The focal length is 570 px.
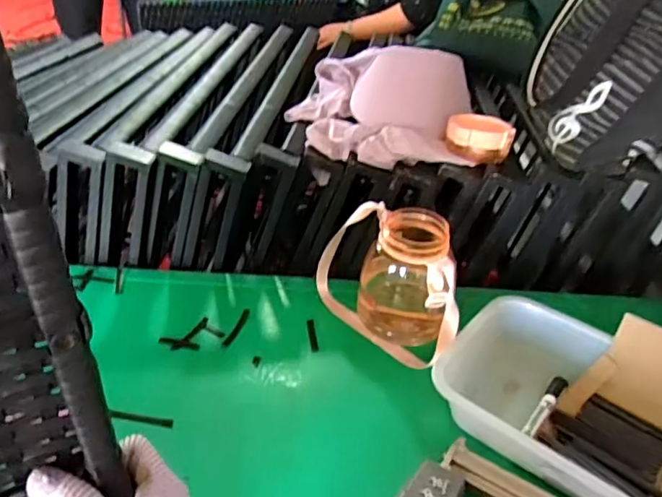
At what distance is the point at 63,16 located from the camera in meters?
1.735

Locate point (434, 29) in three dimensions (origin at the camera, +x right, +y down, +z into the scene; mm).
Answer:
(193, -409, 1068)

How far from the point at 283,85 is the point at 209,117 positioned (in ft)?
0.550

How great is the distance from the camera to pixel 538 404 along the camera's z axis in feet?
2.148

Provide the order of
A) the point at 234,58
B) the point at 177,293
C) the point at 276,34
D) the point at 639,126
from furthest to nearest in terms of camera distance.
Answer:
the point at 276,34, the point at 234,58, the point at 177,293, the point at 639,126

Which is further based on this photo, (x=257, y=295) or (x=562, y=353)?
(x=257, y=295)

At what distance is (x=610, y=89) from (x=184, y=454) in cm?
65.7

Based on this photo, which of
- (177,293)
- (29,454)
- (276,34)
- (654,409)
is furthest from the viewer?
(276,34)

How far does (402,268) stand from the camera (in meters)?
0.703

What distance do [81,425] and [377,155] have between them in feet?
1.726

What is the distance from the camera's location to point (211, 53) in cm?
113.5

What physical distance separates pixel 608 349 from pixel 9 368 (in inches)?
24.00

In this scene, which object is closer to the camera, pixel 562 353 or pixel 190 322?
pixel 562 353

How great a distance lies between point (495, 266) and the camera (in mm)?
843

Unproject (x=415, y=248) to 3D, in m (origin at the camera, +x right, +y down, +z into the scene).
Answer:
(0.101, 0.000, 0.687)

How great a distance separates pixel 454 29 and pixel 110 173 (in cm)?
66.2

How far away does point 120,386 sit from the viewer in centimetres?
64.4

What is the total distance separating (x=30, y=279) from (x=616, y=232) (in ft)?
2.585

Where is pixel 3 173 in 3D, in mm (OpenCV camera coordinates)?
(-127, -29, 222)

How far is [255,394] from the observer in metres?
0.658

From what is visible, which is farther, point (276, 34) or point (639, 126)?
point (276, 34)

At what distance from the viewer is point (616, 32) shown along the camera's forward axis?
0.690m

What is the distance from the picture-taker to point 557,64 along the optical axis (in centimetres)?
81.9
